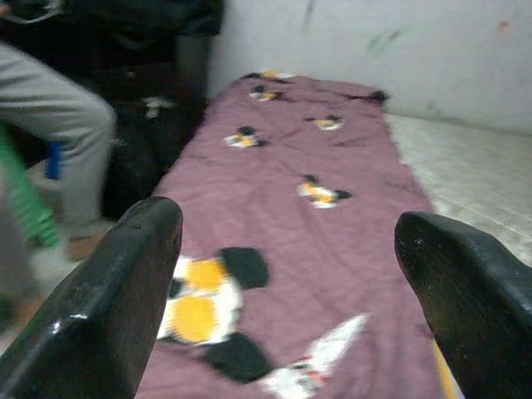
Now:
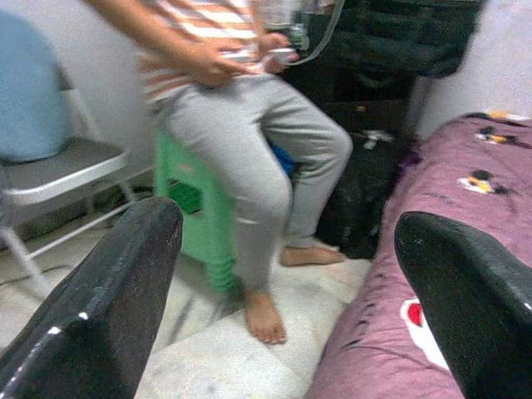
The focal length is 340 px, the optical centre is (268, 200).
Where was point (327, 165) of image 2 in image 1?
[87, 141]
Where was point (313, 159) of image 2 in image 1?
[66, 135]
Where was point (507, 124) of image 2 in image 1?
[276, 81]
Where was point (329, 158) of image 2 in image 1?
[86, 132]
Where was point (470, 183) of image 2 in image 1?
[234, 140]
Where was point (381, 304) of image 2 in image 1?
hidden
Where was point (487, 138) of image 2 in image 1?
[258, 96]
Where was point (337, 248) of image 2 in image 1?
hidden
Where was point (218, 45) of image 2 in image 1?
out of view
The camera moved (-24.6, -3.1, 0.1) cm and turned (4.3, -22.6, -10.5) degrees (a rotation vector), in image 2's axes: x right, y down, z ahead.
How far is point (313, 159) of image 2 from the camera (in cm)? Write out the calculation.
In image 1: (66, 135)
Lens distortion: small
Without the rotation = (66, 135) rotated by (-4.3, 22.6, 10.5) degrees = (231, 148)
Parallax in x = 231 - 313 = -82 px
Pixels from centre = 231 - 268 = -37 px
Depth = (focal length * move right - pixels from centre * move ahead) / parallax = (340 * (-24.6) - (-37) * 0.1) / (-82) = (-8364 - (-3.7)) / (-82) = -8360.3 / (-82) = 102.0 cm
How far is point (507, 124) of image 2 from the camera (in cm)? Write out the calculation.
In image 1: (276, 81)
Lens distortion: small
Without the rotation = (276, 81) rotated by (-4.3, 22.6, 10.5) degrees = (438, 115)
Parallax in x = 438 - 507 = -69 px
Pixels from centre = 438 - 268 = 170 px
Depth = (focal length * move right - pixels from centre * move ahead) / parallax = (340 * (-24.6) - 170 * 0.1) / (-69) = (-8364 - 17) / (-69) = -8381 / (-69) = 121.5 cm
